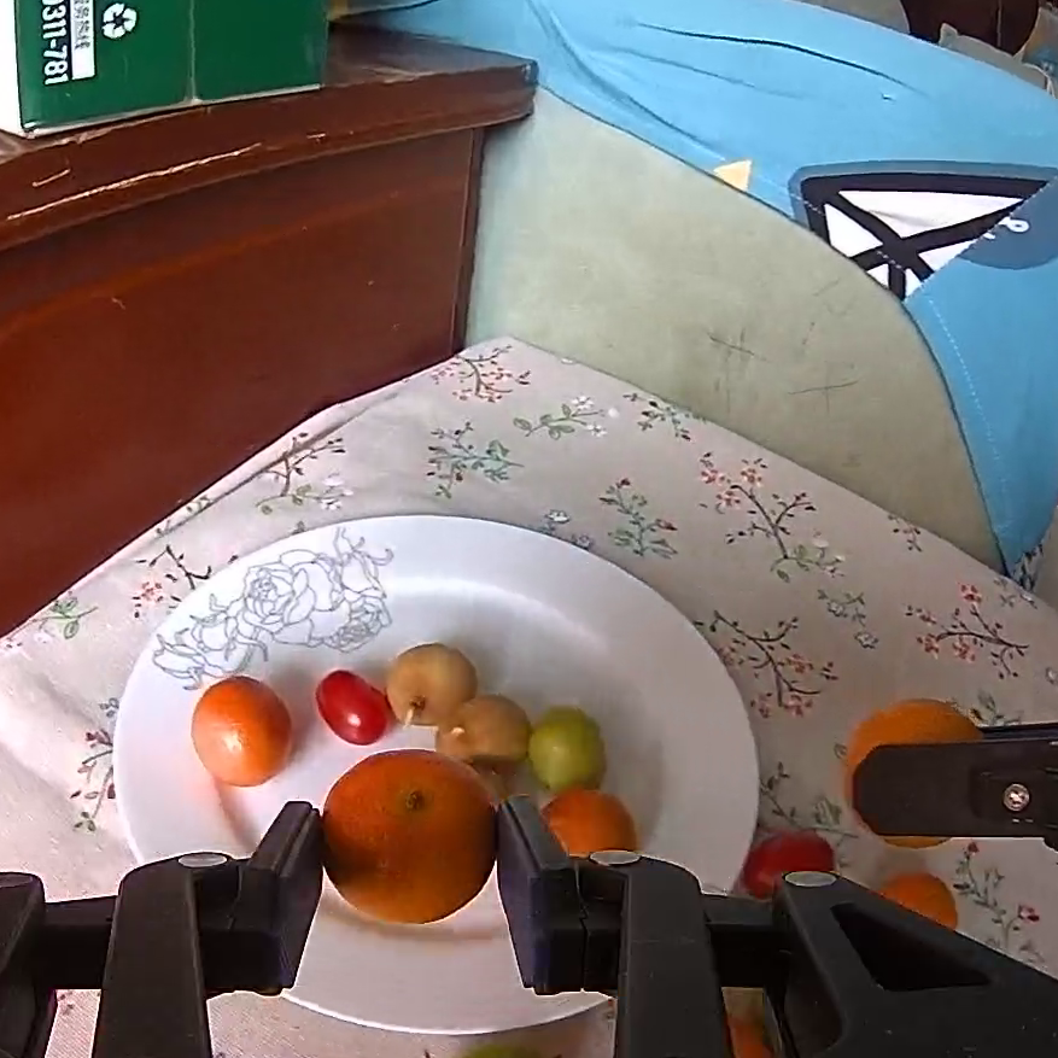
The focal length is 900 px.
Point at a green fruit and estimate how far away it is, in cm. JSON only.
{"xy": [567, 749], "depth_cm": 25.5}
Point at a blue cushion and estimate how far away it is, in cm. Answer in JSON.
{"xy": [839, 134], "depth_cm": 31.5}
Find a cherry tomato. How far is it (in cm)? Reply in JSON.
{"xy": [352, 707], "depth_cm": 27.7}
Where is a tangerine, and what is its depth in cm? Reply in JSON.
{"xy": [241, 731], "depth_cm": 25.3}
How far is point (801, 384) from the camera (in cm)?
39.0
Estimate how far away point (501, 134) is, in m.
0.424
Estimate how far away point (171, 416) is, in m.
0.347
